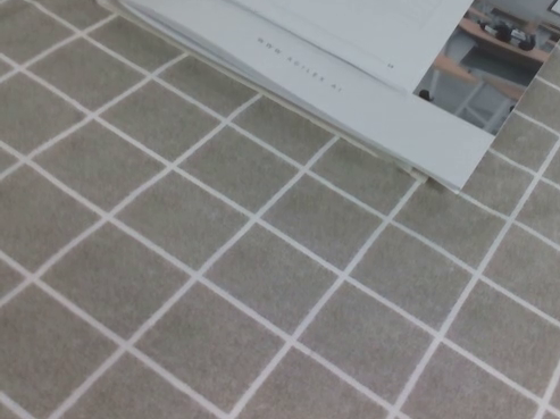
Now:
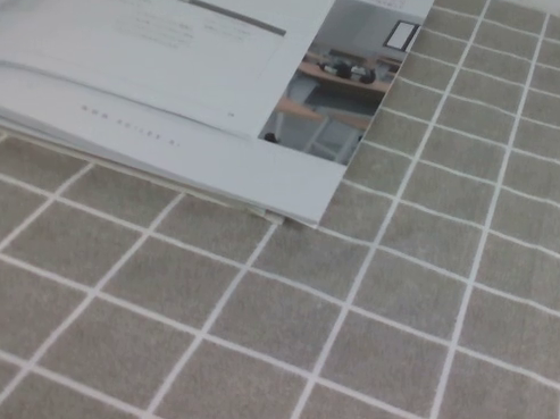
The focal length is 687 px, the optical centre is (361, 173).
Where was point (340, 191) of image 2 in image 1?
[484, 159]
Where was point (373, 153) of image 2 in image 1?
[520, 124]
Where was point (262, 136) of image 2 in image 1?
[417, 93]
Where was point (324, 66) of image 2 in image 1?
[484, 25]
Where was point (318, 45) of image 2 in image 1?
[481, 2]
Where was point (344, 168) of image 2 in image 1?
[492, 138]
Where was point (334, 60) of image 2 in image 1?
[495, 20]
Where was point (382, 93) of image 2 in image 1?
[539, 63]
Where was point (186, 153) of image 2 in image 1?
[347, 99]
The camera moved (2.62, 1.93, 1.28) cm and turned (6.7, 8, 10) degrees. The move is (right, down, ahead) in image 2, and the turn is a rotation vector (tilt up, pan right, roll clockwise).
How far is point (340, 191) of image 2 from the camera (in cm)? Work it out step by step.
Same point in image 1: (484, 159)
Lens distortion: small
Without the rotation = (484, 159) rotated by (-6.7, -8, -10) degrees = (390, 226)
Parallax in x = 390 - 340 = 50 px
Pixels from centre = 390 - 361 = 29 px
Depth = (focal length * move right - pixels from centre * move ahead) / parallax = (687 * 2.62 - 29 * 1.28) / 50 = (1799.94 - 37.12) / 50 = 1762.82 / 50 = 35.3 cm
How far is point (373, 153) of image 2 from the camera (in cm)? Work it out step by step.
Same point in image 1: (520, 124)
Lens distortion: small
Without the rotation = (520, 124) rotated by (-6.7, -8, -10) degrees = (418, 186)
Parallax in x = 418 - 373 = 45 px
Pixels from centre = 418 - 361 = 57 px
Depth = (focal length * move right - pixels from centre * move ahead) / parallax = (687 * 2.62 - 57 * 1.28) / 45 = (1799.94 - 72.96) / 45 = 1726.98 / 45 = 38.4 cm
